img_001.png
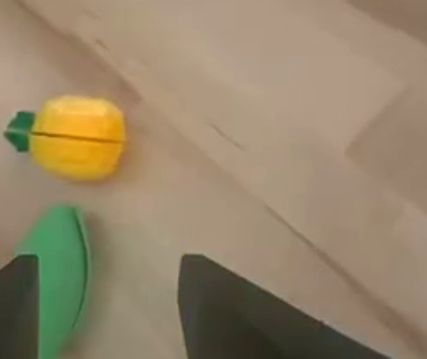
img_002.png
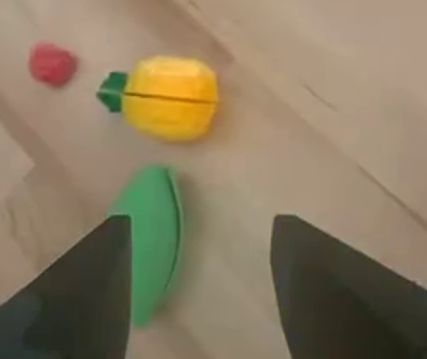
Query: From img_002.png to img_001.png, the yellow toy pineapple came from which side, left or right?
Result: right
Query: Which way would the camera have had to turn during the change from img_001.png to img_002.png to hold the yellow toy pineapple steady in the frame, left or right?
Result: right
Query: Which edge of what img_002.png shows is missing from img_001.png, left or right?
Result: left
